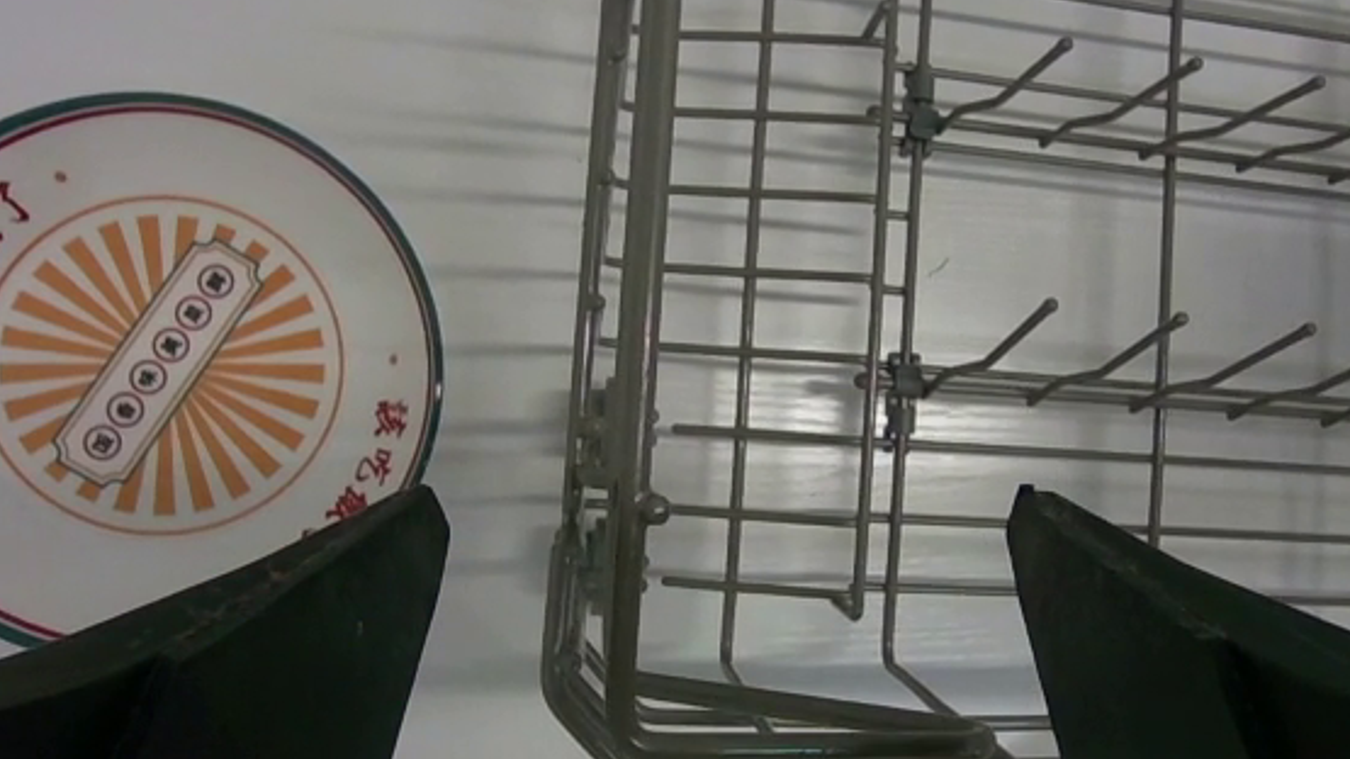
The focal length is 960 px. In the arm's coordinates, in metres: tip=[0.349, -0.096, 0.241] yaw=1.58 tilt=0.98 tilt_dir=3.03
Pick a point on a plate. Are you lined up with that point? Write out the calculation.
Plate: at (212, 353)
Going straight down, the gripper lands at: (640, 494)
Offset right in the picture ≈ -0.155 m
Offset up in the picture ≈ 0.051 m
Picture right, in the arm's axes = (cos(yaw), sin(yaw)) = (cos(1.58), sin(1.58)) = (-0.009, 1.000)
Picture up, in the arm's axes = (-sin(yaw), cos(yaw)) = (-1.000, -0.009)
Move = offset right × picture right + offset up × picture up = -0.155 × (-0.009, 1.000) + 0.051 × (-1.000, -0.009) = (-0.050, -0.155) m
Goal = tip + move = (0.349, -0.096) + (-0.050, -0.155) = (0.299, -0.251) m
Length of the move = √((-0.050)² + (-0.155)²) = 0.163 m
Lined up (within 0.02 m)? 0.163 ≥ 0.02, so no
